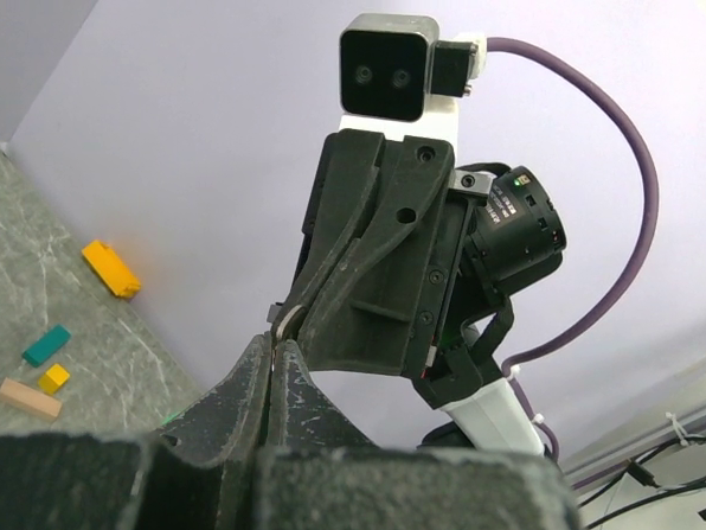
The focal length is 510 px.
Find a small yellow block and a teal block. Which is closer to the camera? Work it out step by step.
Small yellow block: at (109, 267), depth ≈ 86.9 cm
Teal block: at (46, 346), depth ≈ 69.4 cm
Comparison: 69.4 < 86.9
Closer: teal block
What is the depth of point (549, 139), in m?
0.69
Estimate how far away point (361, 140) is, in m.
0.23
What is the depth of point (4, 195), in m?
0.83
